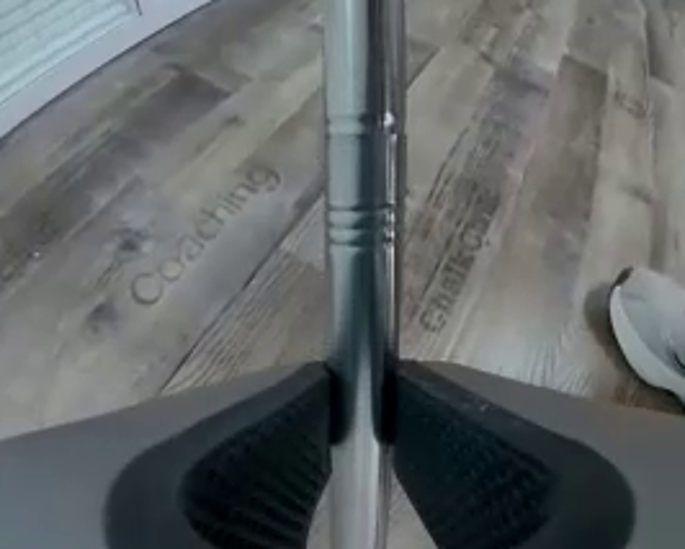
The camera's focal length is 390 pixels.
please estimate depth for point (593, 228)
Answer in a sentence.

The camera sees point (593, 228) at a depth of 0.398 meters.

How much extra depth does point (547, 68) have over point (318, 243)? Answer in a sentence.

Behind point (318, 243), at a greater camera distance, sits point (547, 68), by 0.148 meters.

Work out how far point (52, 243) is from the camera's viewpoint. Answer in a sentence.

Point (52, 243) is at a depth of 0.341 meters.

